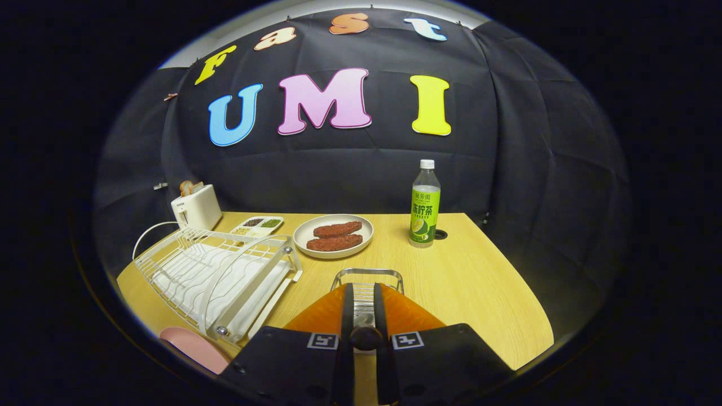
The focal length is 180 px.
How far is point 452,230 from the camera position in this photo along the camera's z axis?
456mm

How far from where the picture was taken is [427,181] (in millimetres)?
353

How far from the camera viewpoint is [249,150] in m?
0.60

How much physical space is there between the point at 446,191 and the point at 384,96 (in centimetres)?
48.1

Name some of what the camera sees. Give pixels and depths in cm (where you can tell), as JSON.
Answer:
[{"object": "rack", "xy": [225, 271]}, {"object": "small divided tray", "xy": [256, 225], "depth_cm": 52.1}, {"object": "green-labelled bottle", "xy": [424, 208], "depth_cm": 36.5}, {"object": "plate", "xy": [191, 347]}, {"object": "white toaster", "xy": [197, 207]}, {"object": "table", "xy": [479, 282], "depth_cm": 26.3}]

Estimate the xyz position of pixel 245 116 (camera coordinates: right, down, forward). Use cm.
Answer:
(-49.0, -44.1, 53.7)

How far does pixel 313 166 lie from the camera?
0.63 m

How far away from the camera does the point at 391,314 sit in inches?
3.70

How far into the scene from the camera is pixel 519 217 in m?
0.57

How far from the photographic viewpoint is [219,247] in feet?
1.27

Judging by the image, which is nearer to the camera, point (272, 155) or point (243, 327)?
point (243, 327)

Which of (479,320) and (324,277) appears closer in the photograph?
(479,320)

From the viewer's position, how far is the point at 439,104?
1.827 feet

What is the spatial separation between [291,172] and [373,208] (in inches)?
13.55

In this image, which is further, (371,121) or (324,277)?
(371,121)

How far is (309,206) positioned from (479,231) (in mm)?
586

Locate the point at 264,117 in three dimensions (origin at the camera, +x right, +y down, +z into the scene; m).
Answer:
(-0.388, -0.412, 0.549)

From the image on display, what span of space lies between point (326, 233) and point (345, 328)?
0.39 meters
